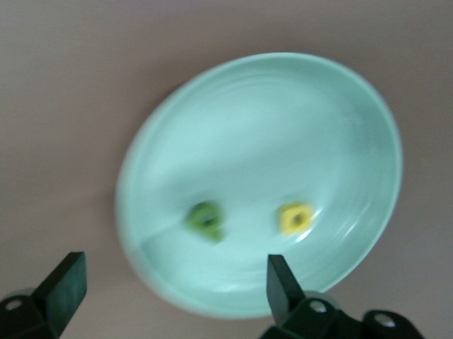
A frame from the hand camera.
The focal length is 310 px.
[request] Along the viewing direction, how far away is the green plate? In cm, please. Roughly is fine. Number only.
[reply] 22
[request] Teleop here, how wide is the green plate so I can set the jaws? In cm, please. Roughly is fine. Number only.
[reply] 21
